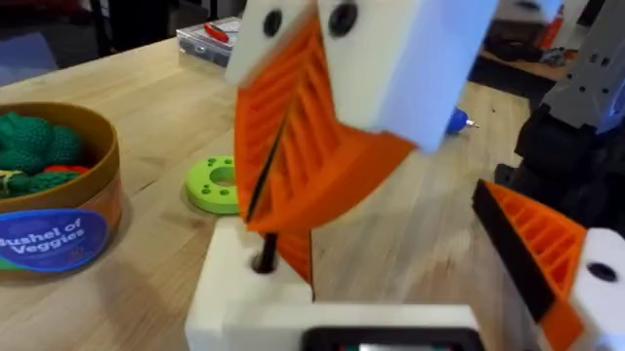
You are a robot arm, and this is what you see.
| range to the surface at <219, 167> | 41.7 cm. |
| the surface at <219, 176> z distance from camera | 42.1 cm. |
| the bucket at <60, 209> depth from viewpoint | 25.1 cm. |
| range to the surface at <18, 142> | 29.0 cm. |
| range to the surface at <94, 321> | 27.2 cm. |
